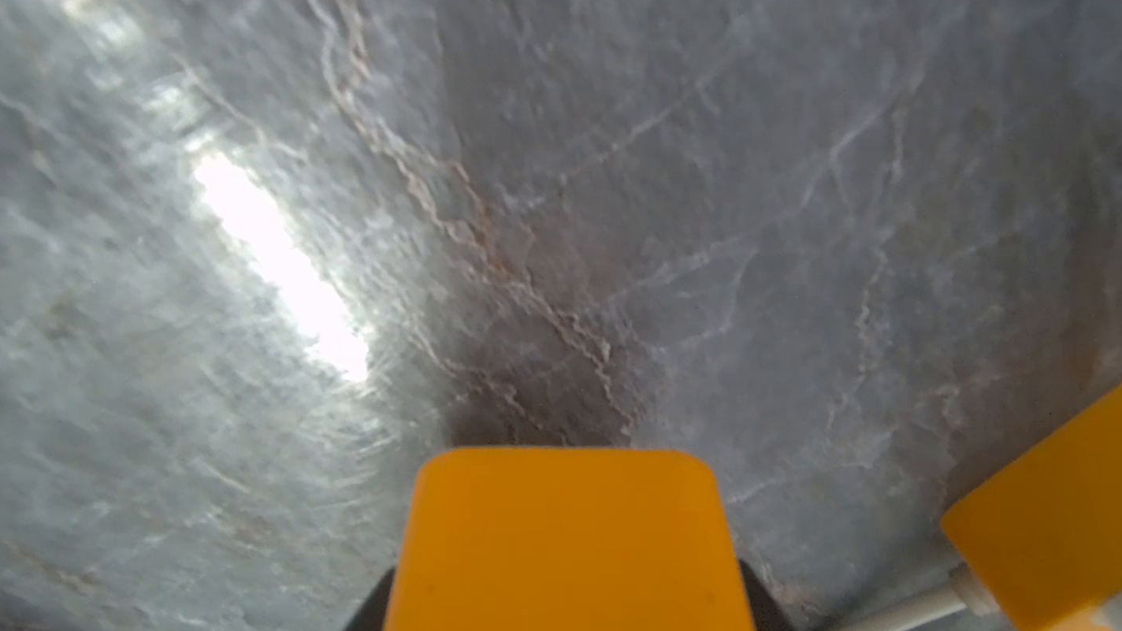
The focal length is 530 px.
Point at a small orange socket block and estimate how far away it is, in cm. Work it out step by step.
Location: (568, 580)
Endpoints: (387, 610), (749, 610)
Size in the image = 749 - 387 = 362 px
Actual size ≈ 4.5 cm
Distance = focal length × actual size / size in the image = 530 × 4.5 / 362 = 6.6 cm
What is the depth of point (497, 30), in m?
0.065
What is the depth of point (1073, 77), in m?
0.078
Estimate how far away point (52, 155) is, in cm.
6.7
